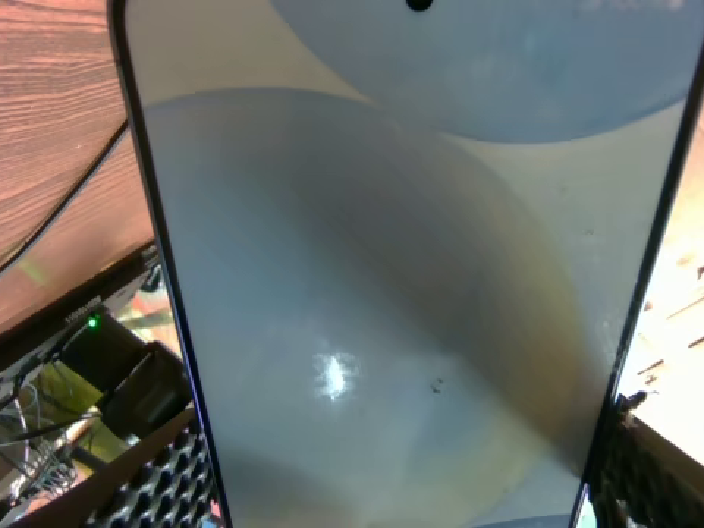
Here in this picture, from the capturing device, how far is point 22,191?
297 mm

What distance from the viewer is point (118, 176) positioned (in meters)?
0.387

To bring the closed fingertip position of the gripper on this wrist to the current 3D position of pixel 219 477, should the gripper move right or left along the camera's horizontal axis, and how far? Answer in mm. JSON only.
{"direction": "left", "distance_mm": 31}

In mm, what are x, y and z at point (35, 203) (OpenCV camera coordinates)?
(-203, -39, 319)

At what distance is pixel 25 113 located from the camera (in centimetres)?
24.9

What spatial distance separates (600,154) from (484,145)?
0.64 inches

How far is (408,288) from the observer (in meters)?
0.073

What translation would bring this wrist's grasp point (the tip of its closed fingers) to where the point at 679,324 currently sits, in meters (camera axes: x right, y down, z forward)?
(0.639, 0.086, 0.794)

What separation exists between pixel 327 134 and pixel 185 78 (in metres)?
0.019

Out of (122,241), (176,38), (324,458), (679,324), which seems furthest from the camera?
(679,324)

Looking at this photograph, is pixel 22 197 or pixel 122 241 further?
pixel 122 241

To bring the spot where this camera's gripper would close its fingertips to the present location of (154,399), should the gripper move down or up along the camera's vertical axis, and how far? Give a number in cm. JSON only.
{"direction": "down", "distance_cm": 9.0}

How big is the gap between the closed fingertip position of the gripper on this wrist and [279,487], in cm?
2.2

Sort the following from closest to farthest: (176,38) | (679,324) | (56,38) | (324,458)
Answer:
(176,38)
(324,458)
(56,38)
(679,324)

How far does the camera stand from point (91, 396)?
45.1 cm

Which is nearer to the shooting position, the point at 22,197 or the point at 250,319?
the point at 250,319

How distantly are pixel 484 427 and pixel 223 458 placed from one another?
0.158ft

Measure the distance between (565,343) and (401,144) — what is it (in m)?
0.043

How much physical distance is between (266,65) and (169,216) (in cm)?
2.6

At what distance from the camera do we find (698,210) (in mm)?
787

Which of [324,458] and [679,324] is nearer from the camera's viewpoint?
[324,458]

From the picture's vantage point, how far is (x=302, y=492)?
92mm

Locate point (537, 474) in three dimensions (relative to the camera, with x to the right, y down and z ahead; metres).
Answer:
(0.035, 0.040, 0.088)

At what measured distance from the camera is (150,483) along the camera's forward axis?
0.077 m

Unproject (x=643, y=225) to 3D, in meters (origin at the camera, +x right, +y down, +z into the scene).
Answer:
(0.043, -0.006, 0.067)

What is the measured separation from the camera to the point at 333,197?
68 mm
